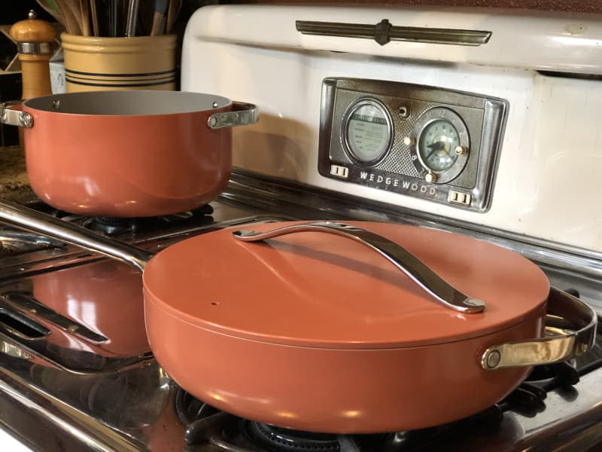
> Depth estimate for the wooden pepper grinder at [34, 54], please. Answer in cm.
About 170.1 centimeters.
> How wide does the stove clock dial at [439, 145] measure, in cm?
Somewhere near 8.4 centimeters.
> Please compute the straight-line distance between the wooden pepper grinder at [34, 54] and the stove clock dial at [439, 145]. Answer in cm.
That's roughly 70.7 centimeters.
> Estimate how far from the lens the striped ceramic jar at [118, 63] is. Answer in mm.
About 1531 millimeters from the camera.
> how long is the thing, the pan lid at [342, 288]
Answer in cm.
I'd put the pan lid at [342, 288] at 33.0 centimeters.
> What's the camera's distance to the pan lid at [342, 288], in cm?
Roughly 96.0 centimeters from the viewpoint.
